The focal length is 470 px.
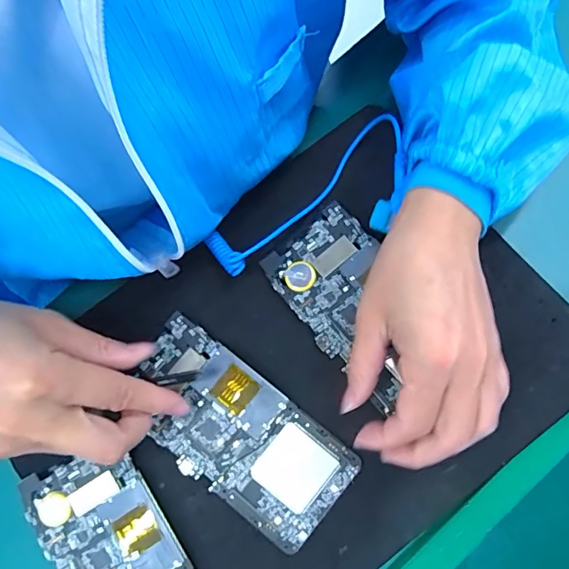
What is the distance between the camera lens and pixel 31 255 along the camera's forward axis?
0.924 ft

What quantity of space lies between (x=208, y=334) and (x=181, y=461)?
82 millimetres

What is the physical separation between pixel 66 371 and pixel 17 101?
0.411ft

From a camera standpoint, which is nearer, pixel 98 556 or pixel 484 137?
pixel 484 137

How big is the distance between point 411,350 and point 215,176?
150mm

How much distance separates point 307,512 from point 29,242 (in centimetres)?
21.8

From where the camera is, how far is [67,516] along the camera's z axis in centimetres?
29.9

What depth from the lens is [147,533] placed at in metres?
0.288

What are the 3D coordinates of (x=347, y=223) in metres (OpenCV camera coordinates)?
(0.044, -0.041, 0.325)

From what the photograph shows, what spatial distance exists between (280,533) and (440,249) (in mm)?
193

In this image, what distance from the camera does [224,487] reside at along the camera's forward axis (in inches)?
11.48

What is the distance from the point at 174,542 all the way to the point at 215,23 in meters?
0.282

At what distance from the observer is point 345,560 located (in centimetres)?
27.1

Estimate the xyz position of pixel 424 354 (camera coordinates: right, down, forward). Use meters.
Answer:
(0.068, 0.034, 0.219)

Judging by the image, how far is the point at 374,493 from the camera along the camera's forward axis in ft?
0.943

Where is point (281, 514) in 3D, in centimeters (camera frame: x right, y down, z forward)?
(-0.1, 14.2, 28.2)

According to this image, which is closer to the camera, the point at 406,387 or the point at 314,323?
the point at 406,387

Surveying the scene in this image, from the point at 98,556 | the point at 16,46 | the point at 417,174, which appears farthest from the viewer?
the point at 98,556

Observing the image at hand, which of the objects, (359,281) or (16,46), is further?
(359,281)

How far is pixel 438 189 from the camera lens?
0.246 m

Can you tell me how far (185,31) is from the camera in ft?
0.745

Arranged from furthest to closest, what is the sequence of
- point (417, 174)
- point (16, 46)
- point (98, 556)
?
point (98, 556), point (417, 174), point (16, 46)

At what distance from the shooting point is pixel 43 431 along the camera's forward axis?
0.791 ft
